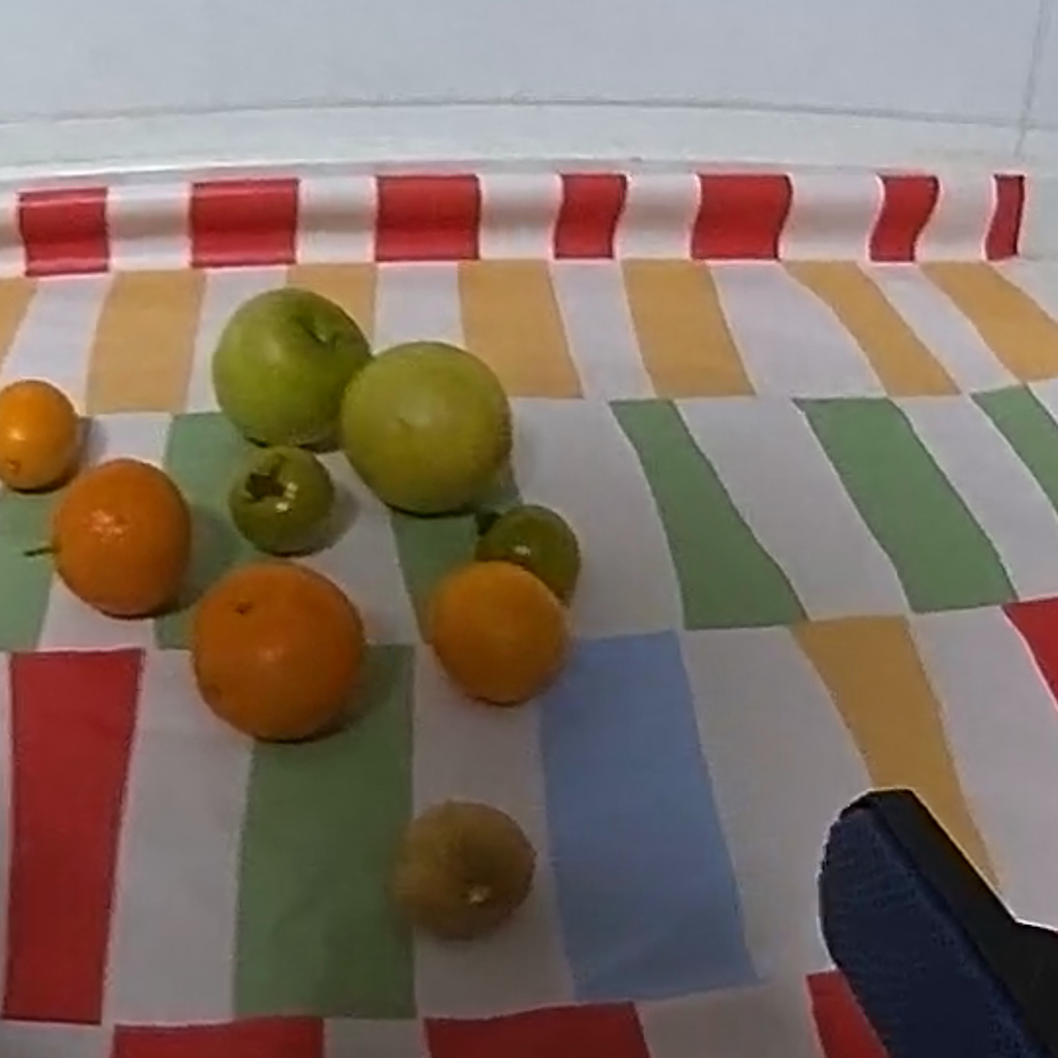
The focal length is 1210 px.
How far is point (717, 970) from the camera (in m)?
0.228
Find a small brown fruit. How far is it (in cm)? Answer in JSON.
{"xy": [466, 868], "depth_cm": 23.1}
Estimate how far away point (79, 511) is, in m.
0.314
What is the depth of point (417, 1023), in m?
0.222
